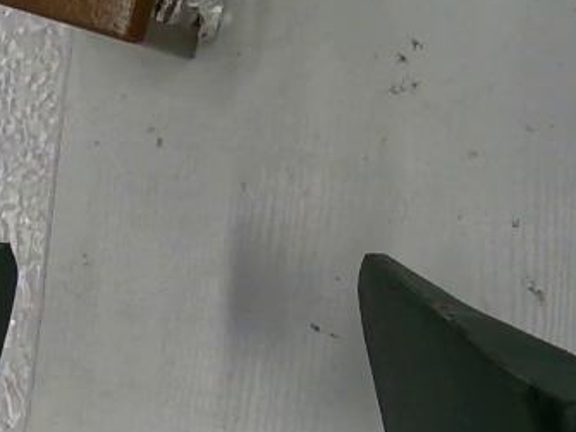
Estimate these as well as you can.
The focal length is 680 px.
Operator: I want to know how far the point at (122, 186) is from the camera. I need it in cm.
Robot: Roughly 27.9 centimeters.
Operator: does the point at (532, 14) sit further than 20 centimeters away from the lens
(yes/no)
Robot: Yes.
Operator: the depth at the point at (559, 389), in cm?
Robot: Roughly 8.0 centimeters.
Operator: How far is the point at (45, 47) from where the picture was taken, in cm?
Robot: Roughly 28.7 centimeters.
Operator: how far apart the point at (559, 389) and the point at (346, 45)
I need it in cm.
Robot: Roughly 20.4 centimeters.
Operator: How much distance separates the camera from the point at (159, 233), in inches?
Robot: Roughly 10.8 inches.
